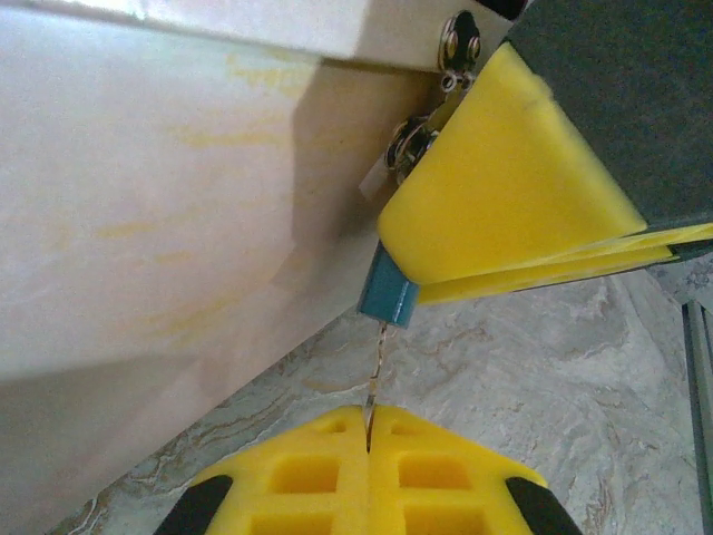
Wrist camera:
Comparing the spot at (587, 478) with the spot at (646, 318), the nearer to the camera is the spot at (587, 478).
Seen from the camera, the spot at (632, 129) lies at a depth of 60 mm.
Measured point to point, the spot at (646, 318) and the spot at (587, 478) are 266 mm apart.
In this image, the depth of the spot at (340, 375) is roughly 196 mm.
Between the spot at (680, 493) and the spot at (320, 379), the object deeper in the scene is the spot at (680, 493).
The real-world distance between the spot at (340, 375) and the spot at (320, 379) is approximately 11 mm.
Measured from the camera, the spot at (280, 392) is 175 mm away.
